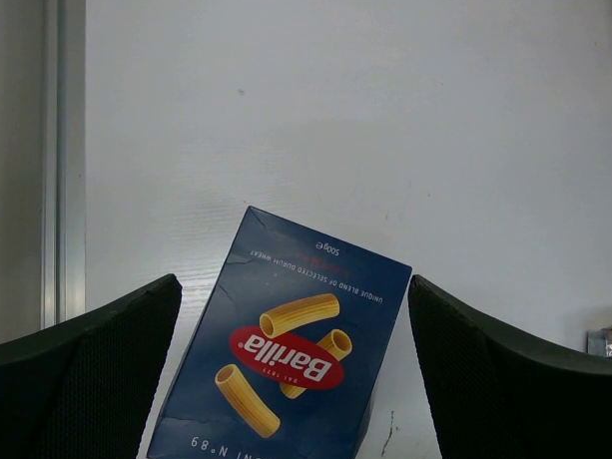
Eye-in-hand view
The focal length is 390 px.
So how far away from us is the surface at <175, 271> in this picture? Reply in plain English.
The surface at <175, 271> has a depth from the camera of 36.5 cm.
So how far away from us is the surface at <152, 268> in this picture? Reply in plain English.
The surface at <152, 268> has a depth from the camera of 36.4 cm.
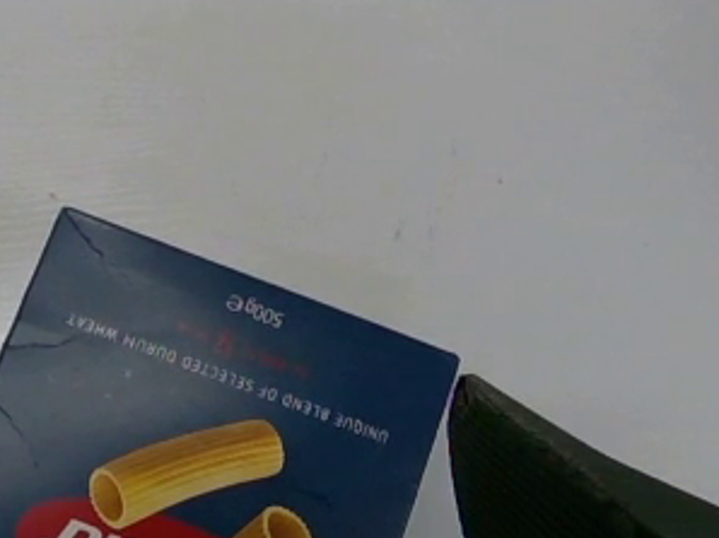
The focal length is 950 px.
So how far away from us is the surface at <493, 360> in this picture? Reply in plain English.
The surface at <493, 360> has a depth from the camera of 39.7 cm.
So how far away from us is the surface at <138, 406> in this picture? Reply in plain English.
The surface at <138, 406> has a depth from the camera of 28.5 cm.
